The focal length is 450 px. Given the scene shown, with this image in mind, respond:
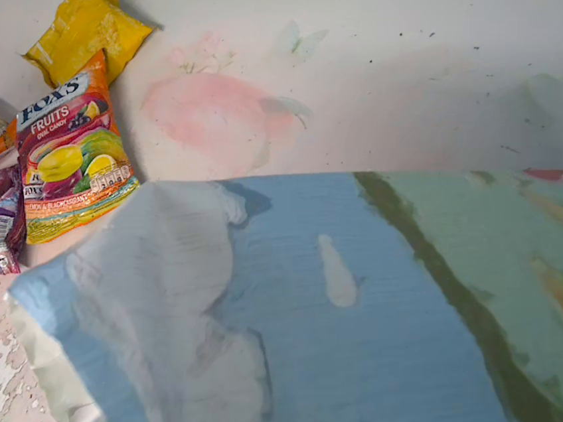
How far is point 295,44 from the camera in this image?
0.437 meters

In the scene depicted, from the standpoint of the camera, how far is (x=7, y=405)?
14.15 inches

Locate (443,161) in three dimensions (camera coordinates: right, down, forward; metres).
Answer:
(0.110, -0.031, 0.365)

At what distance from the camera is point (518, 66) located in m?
0.381

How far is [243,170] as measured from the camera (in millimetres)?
399

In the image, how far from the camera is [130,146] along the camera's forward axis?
0.439m

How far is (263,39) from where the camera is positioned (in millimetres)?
449

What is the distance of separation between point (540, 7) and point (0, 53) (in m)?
0.581

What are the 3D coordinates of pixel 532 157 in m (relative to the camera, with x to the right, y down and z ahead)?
(0.160, -0.031, 0.353)

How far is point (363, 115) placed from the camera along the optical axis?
394mm

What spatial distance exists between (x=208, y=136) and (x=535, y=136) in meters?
0.243

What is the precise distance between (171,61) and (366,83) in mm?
198

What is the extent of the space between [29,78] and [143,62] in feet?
0.544

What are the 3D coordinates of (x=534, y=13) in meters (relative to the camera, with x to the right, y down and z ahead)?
(0.176, -0.133, 0.394)

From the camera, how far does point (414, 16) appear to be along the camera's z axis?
0.419 metres

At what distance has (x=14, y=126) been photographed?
1.433ft

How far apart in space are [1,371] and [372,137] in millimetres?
387
